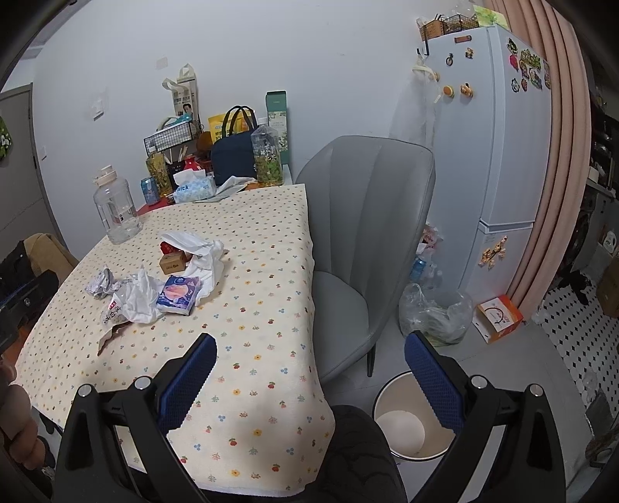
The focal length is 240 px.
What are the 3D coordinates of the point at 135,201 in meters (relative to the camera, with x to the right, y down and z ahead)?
(-1.011, -0.368, 1.068)

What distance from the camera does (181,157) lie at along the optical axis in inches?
33.64

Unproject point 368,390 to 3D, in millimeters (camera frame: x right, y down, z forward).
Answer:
(244, 524, 876)

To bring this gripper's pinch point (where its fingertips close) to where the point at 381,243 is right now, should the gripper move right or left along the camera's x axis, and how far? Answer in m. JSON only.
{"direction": "right", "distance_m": 0.185}

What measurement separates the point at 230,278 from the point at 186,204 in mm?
464

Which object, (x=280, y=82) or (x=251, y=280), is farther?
(x=280, y=82)

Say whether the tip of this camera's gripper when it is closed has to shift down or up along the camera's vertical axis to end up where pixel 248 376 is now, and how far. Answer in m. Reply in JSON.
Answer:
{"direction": "down", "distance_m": 0.080}

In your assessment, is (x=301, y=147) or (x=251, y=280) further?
(x=301, y=147)

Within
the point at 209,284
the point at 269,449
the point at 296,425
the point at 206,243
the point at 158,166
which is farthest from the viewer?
the point at 158,166

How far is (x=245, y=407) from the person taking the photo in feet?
0.641

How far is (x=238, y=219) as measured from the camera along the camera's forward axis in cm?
54.4

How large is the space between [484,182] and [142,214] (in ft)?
4.257

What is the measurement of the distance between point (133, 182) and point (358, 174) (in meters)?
1.210

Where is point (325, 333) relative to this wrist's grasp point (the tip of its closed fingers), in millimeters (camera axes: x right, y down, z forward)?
(40, 146, 492)

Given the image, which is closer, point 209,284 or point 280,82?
point 209,284

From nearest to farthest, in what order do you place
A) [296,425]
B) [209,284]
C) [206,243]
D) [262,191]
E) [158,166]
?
[296,425], [209,284], [206,243], [262,191], [158,166]

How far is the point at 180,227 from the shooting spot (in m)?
0.546

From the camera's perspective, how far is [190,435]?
6.51 inches

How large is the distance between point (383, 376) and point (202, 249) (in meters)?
0.901

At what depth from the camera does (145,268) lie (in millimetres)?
407

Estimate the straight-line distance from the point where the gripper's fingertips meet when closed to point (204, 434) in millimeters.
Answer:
166

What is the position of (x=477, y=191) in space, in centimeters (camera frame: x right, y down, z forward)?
(68.9, -30.3, 76.6)

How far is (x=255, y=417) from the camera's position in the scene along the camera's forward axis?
0.187 metres

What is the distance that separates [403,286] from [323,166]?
44.7 cm

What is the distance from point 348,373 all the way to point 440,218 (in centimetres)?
88.3

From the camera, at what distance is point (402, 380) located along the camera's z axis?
0.517 metres

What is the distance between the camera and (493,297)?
103.7 cm
